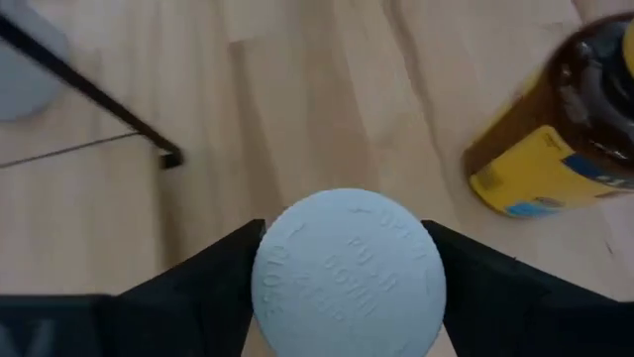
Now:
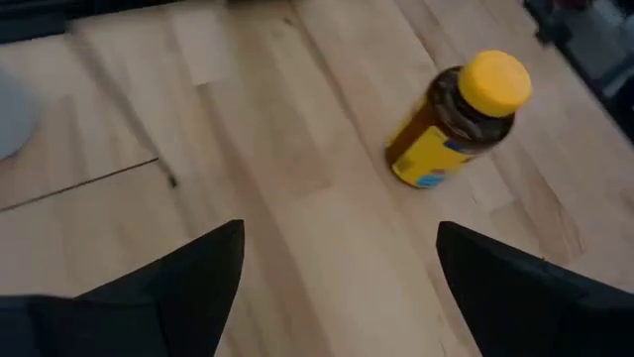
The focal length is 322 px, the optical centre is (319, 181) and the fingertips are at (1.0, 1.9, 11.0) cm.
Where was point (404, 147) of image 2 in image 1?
[494, 154]
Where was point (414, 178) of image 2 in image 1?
[505, 202]
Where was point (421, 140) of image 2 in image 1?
[521, 147]
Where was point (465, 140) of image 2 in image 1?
[612, 160]
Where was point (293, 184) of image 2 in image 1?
[323, 181]
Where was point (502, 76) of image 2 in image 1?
out of view
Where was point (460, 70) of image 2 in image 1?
[630, 21]
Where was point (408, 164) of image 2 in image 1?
[497, 180]
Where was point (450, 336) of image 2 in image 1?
out of view
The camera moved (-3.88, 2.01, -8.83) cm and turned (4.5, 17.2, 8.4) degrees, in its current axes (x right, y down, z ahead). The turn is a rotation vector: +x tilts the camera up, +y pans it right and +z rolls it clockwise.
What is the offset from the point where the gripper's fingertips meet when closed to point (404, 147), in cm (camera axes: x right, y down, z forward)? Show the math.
Same point in image 1: (494, 154)
Lens distortion: small
Corrected for the turn = (494, 154) rotated by (-4.5, -17.2, -8.4) degrees = (380, 165)
Parallax in x = 380 − 404 = -24 px
Pixels from centre = 380 − 319 = 61 px
Depth = (focal length × move right − pixels from centre × move ahead) ÷ parallax = (322 × (-3.88) − 61 × (-8.83)) ÷ (-24) = (-1249.36 − (-538.63)) ÷ (-24) = -710.73 ÷ (-24) = 29.6 cm
Right of the camera = (x − centre x) × depth ÷ focal length = (404 − 319) × 29.6 ÷ 322 = 7.8 cm
Down from the camera = (y − centre y) × depth ÷ focal length = (147 − 181) × 29.6 ÷ 322 = -3.1 cm
From the fingertips = (right, down, depth) − fingertips = (7.8, -3.1, 29.6) − (1.0, 1.9, 11.0) = (6.8, -5.0, 18.6) cm
Is that point where the fingertips would close? no
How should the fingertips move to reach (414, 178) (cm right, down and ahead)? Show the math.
Same point in image 1: (505, 202)
Lens distortion: small
Corrected for the turn = (505, 202) rotated by (-4.5, -17.2, -8.4) degrees = (396, 206)
Parallax in y = 206 − 178 = 28 px
Pixels from centre = 206 − 181 = 25 px
Depth = (focal length × move down − pixels from centre × move ahead) ÷ parallax = (322 × 2.01 − 25 × (-8.83)) ÷ 28 = (647.22 − (-220.75)) ÷ 28 = 867.97 ÷ 28 = 31.0 cm
Right of the camera = (x − centre x) × depth ÷ focal length = (414 − 319) × 31.0 ÷ 322 = 9.1 cm
Down from the camera = (y − centre y) × depth ÷ focal length = (178 − 181) × 31.0 ÷ 322 = -0.3 cm
From the fingertips = (right, down, depth) − fingertips = (9.1, -0.3, 31.0) − (1.0, 1.9, 11.0) = (8.1, -2.2, 20.0) cm
Is that point where the fingertips would close? no
